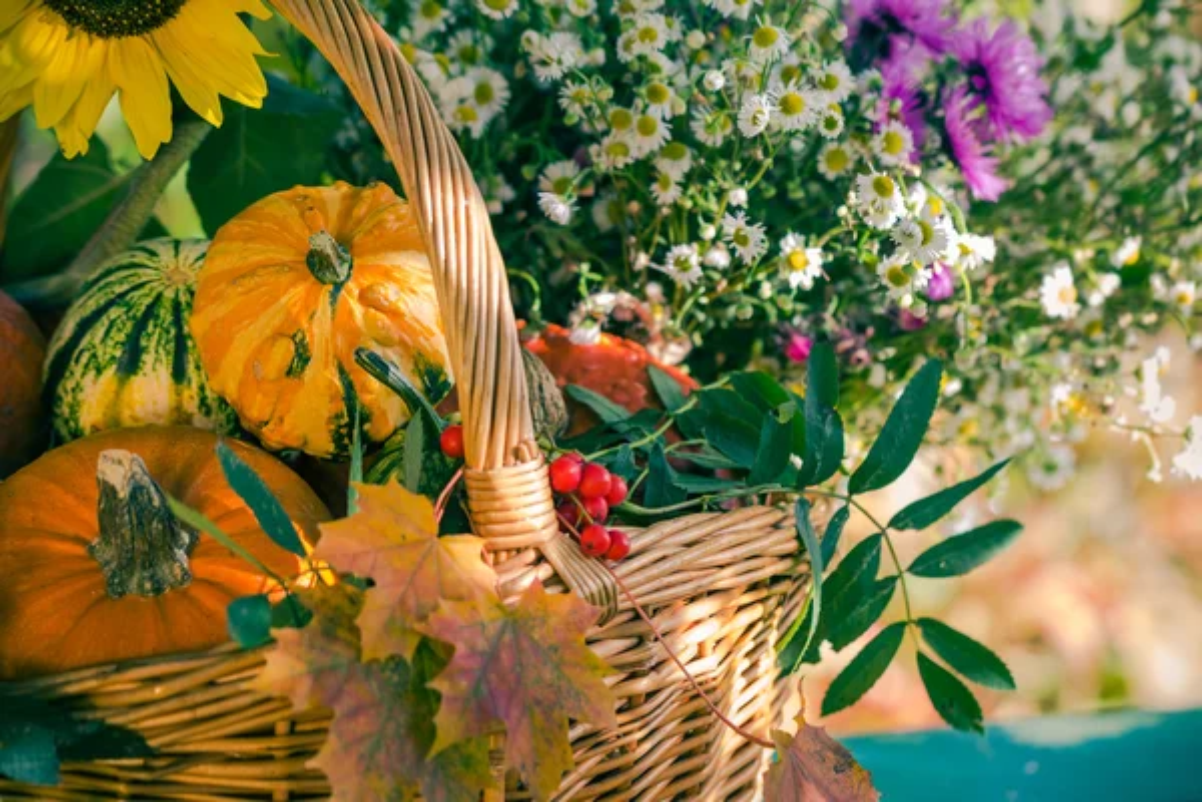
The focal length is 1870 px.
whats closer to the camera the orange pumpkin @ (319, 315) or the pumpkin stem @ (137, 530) pumpkin stem
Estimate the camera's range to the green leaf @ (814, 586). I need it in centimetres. 54.1
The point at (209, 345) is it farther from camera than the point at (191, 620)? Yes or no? yes
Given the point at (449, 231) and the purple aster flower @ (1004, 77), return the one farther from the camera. purple aster flower @ (1004, 77)
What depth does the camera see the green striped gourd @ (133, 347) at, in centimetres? 60.2
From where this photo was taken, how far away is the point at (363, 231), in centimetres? 60.8
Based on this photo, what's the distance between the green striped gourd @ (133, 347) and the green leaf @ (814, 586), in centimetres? 23.2
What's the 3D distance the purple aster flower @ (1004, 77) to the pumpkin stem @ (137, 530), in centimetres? 36.2
